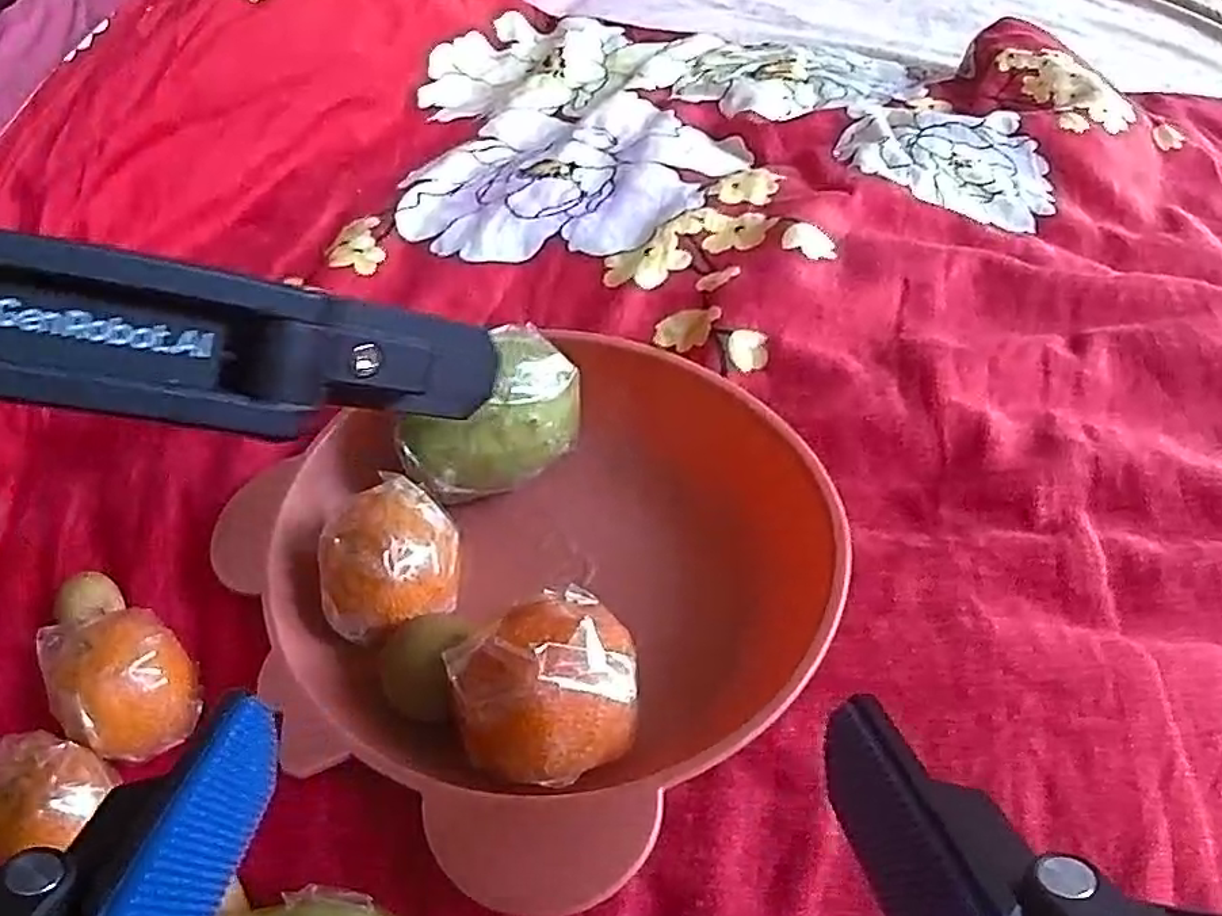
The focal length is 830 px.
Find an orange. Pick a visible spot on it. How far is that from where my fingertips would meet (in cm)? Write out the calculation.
Where the fingertips would meet: at (554, 717), depth ≈ 12.9 cm
Orange: at (546, 699), depth ≈ 15.4 cm
Ahead = object depth - fingertip depth = 15.4 - 12.9 = 2.5 cm
Right of the fingertips ≈ -0.1 cm
Down from the fingertips ≈ 0.4 cm
Total distance = √(ahead² + right² + down²) = √(2.5² + (-0.1)² + 0.4²) = 2.5 cm
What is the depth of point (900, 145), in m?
0.33
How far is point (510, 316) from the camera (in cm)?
28.9
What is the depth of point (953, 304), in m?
0.25
